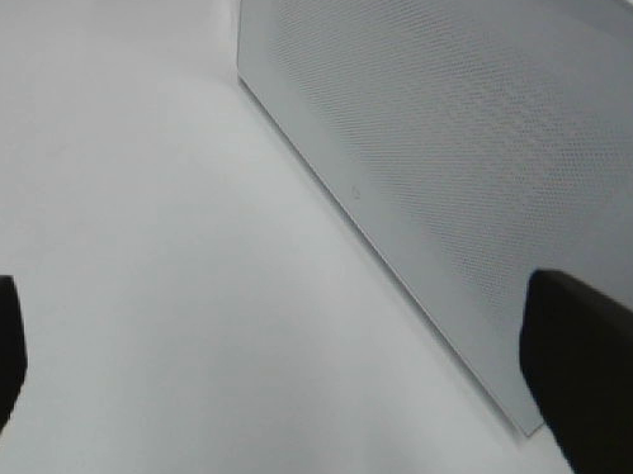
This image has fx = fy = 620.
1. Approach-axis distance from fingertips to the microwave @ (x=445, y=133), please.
About 201 mm.
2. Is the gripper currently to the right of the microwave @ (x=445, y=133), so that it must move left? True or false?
False.
